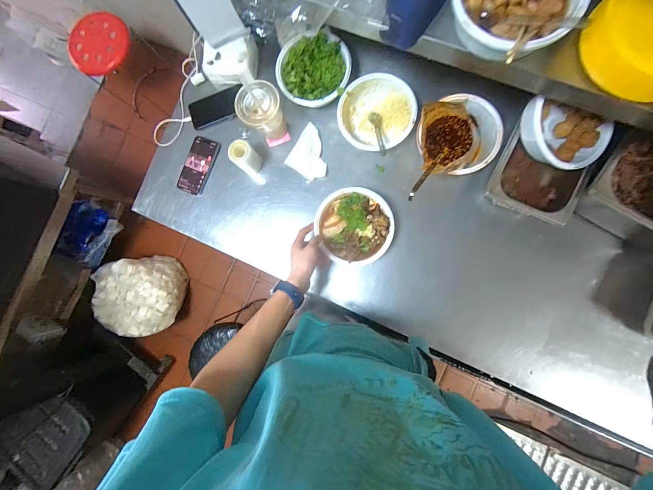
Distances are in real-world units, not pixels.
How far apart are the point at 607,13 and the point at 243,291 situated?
4.920 feet

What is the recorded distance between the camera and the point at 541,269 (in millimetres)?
635

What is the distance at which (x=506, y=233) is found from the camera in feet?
2.146

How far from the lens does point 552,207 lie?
587 mm

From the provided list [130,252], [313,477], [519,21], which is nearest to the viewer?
[313,477]

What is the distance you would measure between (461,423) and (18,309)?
4.993ft

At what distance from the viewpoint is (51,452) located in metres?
1.139

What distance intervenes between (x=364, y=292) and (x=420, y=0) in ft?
1.720

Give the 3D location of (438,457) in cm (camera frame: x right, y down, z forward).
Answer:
(10.3, 19.5, 26.1)

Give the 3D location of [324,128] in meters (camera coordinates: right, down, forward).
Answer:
(-0.006, -0.286, 0.695)

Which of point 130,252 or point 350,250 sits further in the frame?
point 130,252

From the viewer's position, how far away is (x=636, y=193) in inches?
22.02

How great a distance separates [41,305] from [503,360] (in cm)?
180.4

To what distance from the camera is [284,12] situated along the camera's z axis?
20.03 inches

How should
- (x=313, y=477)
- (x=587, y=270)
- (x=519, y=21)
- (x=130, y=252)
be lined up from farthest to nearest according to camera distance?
(x=130, y=252) → (x=587, y=270) → (x=519, y=21) → (x=313, y=477)

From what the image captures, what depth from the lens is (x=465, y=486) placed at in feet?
0.754

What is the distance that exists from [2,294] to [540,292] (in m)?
2.070

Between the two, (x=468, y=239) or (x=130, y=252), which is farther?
(x=130, y=252)

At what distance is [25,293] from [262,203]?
1.086m

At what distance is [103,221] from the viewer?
1.349 m

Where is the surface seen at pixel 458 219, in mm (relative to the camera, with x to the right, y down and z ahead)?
(310, -59, 668)

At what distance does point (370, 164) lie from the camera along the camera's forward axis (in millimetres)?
683

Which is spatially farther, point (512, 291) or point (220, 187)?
point (220, 187)
